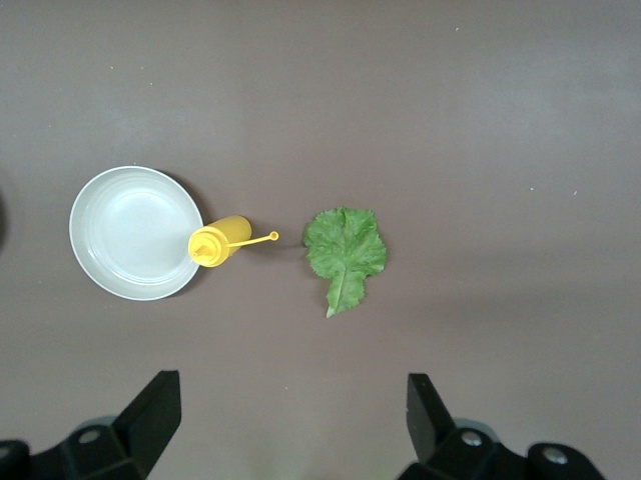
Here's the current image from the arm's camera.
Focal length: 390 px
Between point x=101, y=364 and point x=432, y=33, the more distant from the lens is point x=101, y=364.
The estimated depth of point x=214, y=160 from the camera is 0.564 m.
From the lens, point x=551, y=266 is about 0.586 m away.
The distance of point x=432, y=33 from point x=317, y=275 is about 0.379 m.
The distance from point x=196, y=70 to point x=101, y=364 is 0.485 m.
